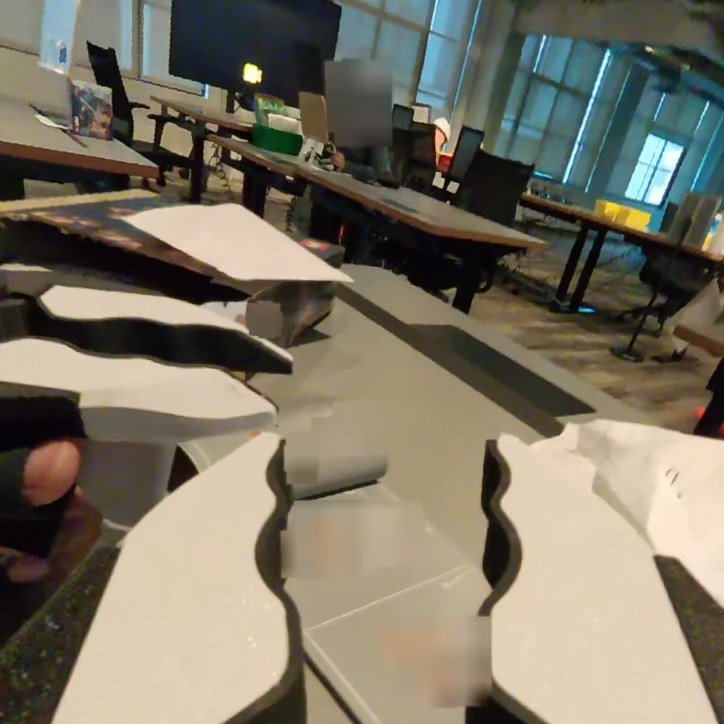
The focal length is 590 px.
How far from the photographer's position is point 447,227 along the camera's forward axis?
2.567 meters

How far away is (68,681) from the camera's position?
0.066 meters

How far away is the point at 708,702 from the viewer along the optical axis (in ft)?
0.202

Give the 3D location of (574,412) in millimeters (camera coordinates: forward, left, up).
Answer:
(622, -228, -60)

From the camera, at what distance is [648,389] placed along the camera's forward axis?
361.2 cm

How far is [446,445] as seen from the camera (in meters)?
0.485

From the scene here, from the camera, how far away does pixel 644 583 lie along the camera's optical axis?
0.263 feet

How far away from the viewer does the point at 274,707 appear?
6.3 centimetres

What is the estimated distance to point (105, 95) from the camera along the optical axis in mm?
2162

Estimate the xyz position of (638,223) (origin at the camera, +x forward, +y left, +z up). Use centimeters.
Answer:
(466.7, -209.5, 96.1)

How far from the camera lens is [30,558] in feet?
0.700
